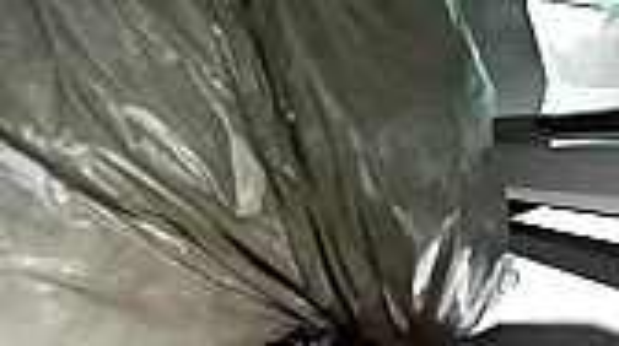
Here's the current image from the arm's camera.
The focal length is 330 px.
Prompt: Am I right that pixel column 237, row 171 is closer to the camera than pixel column 510, row 31, or not? Write 1 for yes and 0 for no.
Response: 1

Prompt: How far from the camera would you say pixel column 583, row 53 is?
Response: roughly 104.4 centimeters

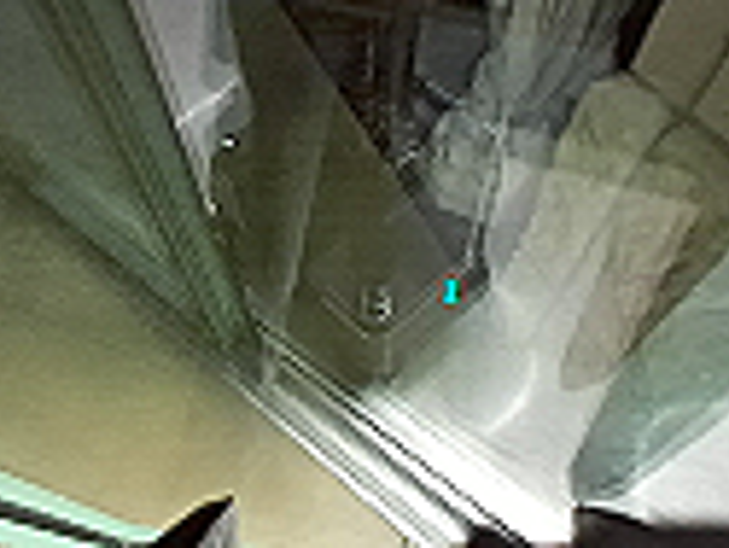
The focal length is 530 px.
Prompt: How far from the camera would you say pixel column 177, row 475 is?
Response: roughly 128.8 centimeters

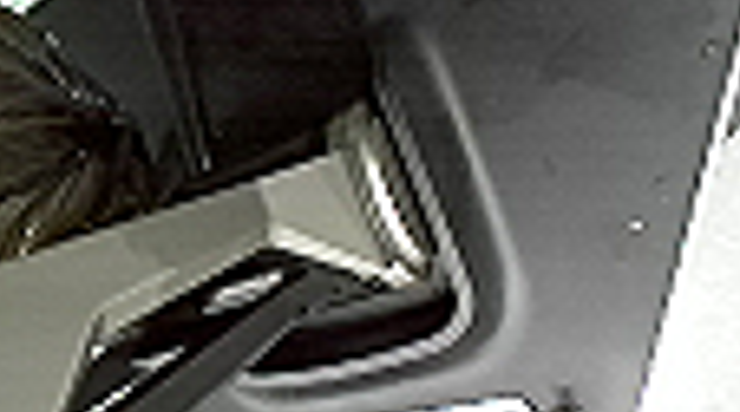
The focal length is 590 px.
Prompt: How far from the camera would you say pixel column 297, row 140 is?
Response: roughly 37.3 centimeters

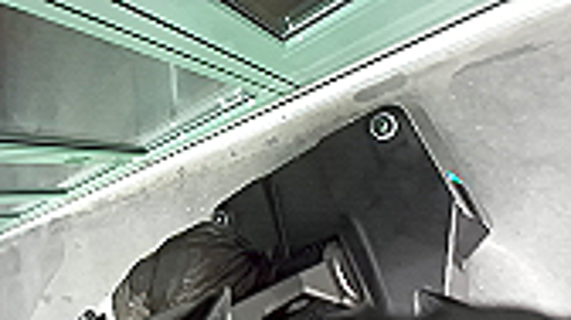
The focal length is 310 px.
Prompt: How far from the camera would you say the green door framing at column 382, row 35 is?
Response: roughly 82.5 centimeters

